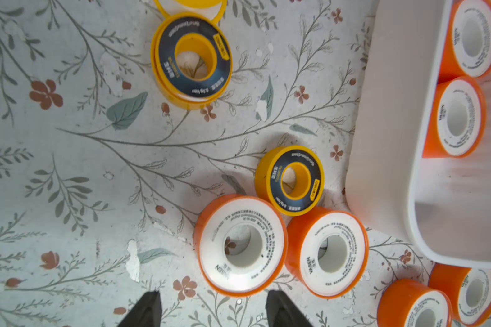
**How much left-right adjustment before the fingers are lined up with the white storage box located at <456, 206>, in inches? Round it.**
Estimate: 10 inches to the right.

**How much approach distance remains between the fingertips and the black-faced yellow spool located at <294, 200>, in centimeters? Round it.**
About 9 centimeters along the axis.

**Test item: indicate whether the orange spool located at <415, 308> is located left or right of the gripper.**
right

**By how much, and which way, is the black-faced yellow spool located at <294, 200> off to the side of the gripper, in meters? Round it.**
Something like 0.06 meters to the right.

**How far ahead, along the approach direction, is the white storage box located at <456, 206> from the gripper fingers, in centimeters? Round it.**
Roughly 13 centimeters ahead of the tips.

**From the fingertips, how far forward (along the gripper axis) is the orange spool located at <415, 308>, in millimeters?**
Roughly 72 millimeters.

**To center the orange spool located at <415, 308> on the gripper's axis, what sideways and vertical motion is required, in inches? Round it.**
It's 8 inches to the right and 4 inches down.

